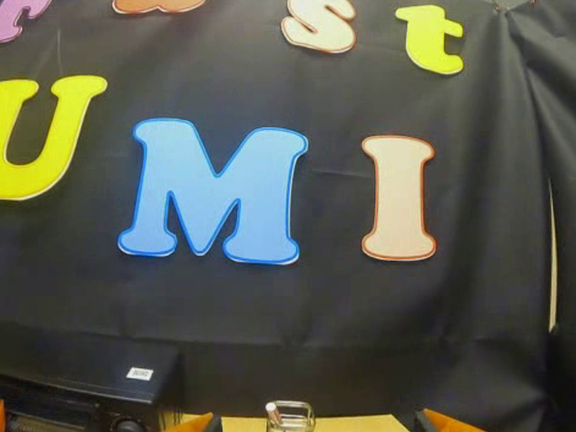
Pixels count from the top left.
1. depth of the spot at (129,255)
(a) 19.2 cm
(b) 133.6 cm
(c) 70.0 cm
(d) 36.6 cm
c
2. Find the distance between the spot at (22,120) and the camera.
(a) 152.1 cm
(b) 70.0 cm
b
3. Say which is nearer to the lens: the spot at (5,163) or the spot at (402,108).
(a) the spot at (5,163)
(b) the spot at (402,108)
a
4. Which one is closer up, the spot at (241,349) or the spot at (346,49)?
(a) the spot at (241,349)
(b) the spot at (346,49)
a
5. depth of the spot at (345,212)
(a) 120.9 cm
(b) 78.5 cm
b
